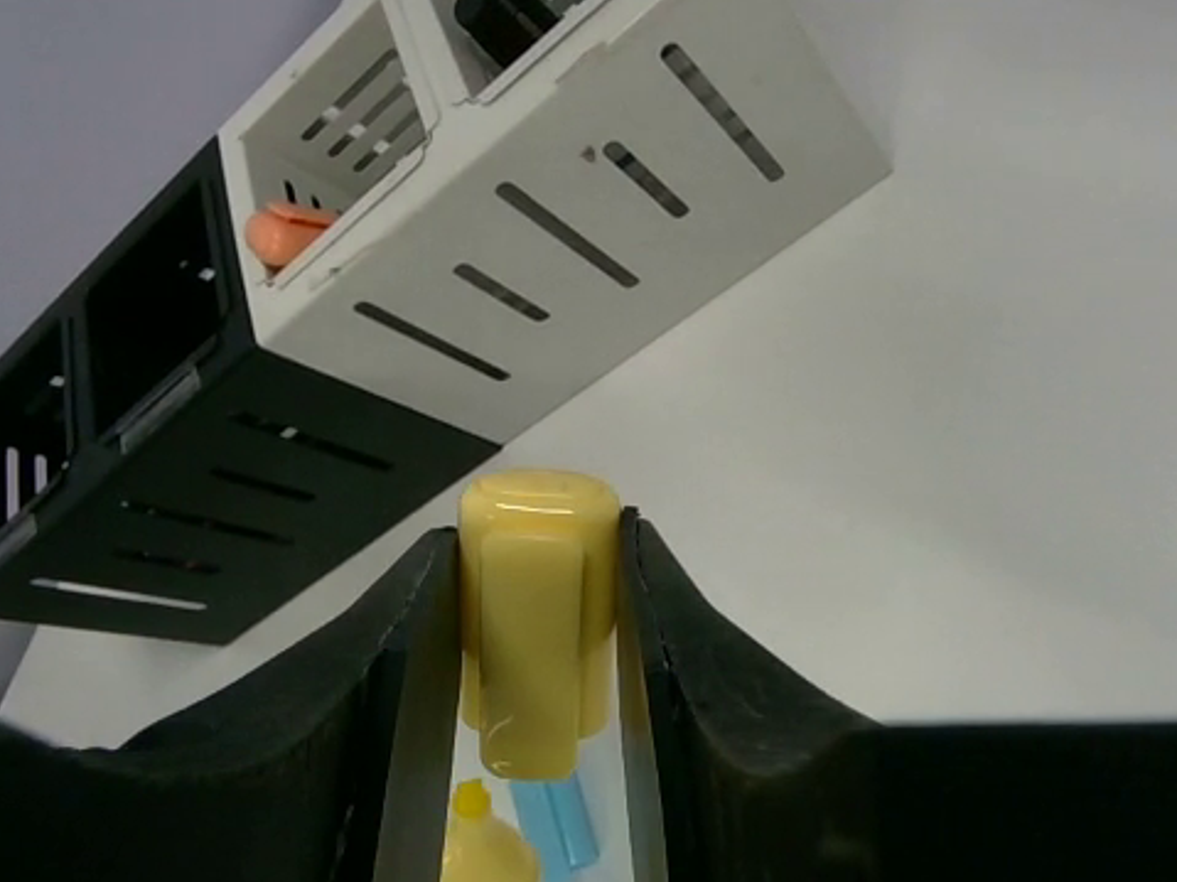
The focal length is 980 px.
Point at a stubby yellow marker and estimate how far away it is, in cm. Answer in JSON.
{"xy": [539, 531], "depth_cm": 13.7}
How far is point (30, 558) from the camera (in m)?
0.363
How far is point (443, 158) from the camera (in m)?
0.284
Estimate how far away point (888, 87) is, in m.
0.354
